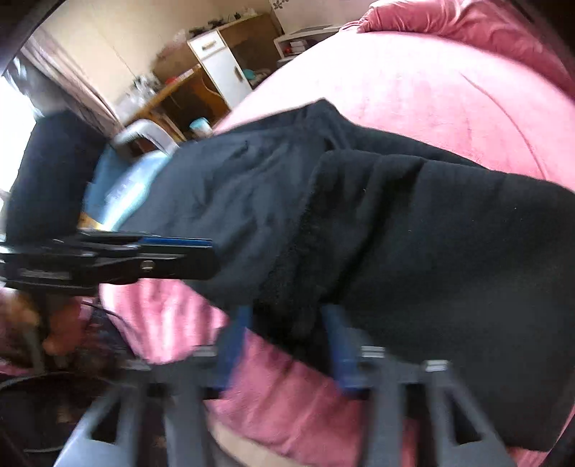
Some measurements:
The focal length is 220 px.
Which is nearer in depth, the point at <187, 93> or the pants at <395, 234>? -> the pants
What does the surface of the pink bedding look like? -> It looks slightly shiny, with wrinkles and soft folds.
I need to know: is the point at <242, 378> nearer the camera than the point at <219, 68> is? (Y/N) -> Y
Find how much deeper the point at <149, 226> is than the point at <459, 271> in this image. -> 15.8 cm
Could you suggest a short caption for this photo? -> Robot gripper over dark clothes on a bed
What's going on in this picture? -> A black gripper reaches over dark garments spread on a pink-covered bed, with furniture and clutter in the blurry background.
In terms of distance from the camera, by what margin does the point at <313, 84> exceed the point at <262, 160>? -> 8.6 cm
